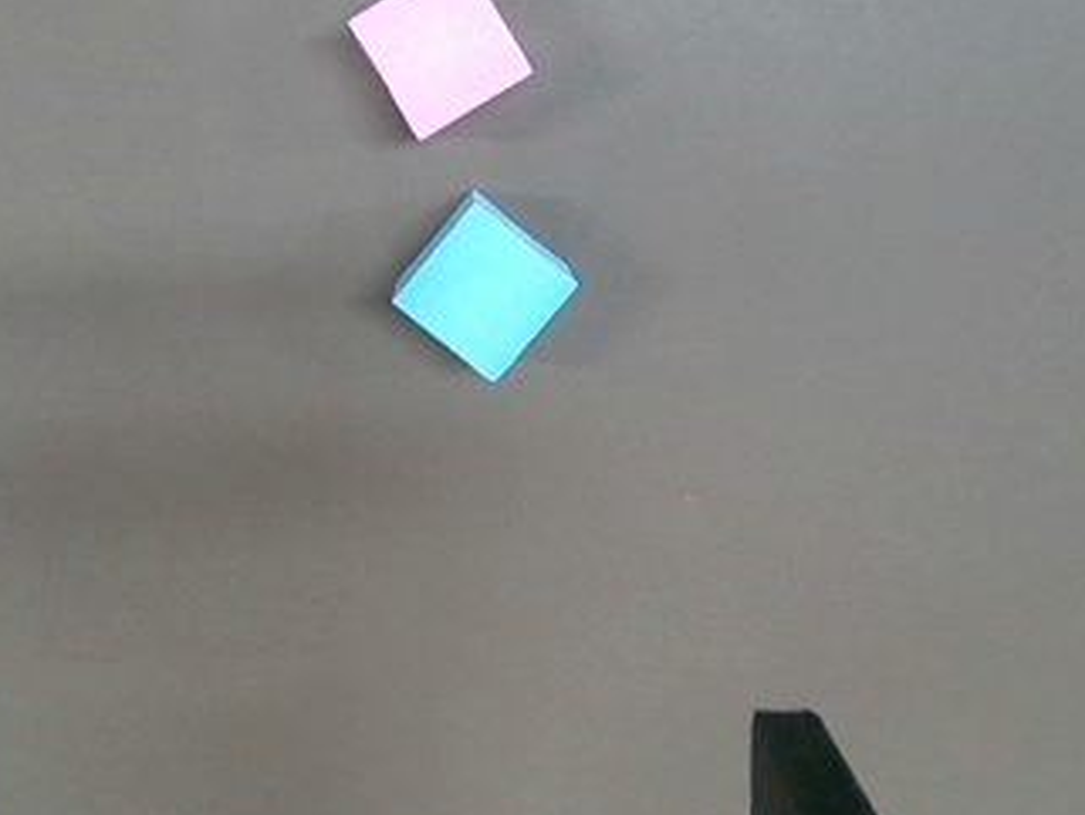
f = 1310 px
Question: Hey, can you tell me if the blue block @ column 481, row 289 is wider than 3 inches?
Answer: no

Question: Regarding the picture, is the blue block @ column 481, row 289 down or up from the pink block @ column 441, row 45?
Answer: down

